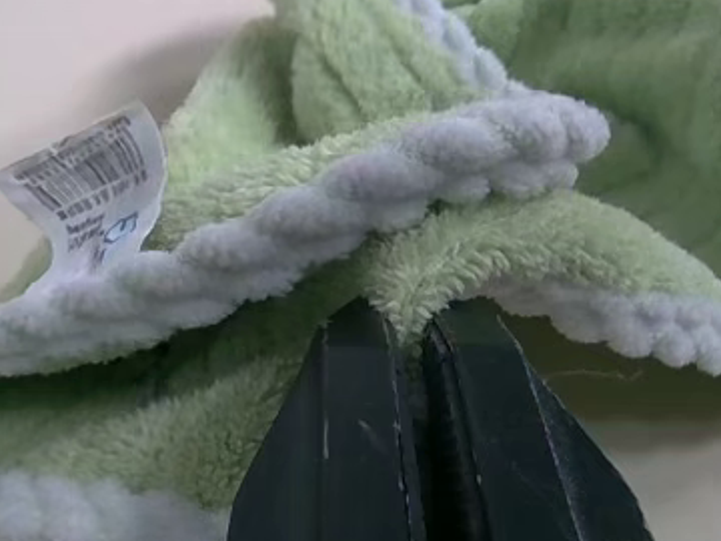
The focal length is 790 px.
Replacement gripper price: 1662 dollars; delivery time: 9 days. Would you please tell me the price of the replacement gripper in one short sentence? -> The replacement gripper costs 1662 dollars.
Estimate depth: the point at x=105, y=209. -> The z-distance from the camera to the point at x=105, y=209 is 0.121 m.
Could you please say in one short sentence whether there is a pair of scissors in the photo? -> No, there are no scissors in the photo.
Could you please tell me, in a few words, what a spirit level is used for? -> Checking if surfaces are level
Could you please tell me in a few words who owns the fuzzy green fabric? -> Sorry, the photo can't tell.
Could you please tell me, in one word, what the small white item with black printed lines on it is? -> Tag
